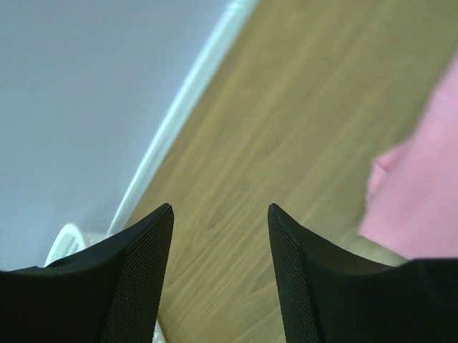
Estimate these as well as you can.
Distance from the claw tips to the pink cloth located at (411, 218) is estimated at 15.1 cm.
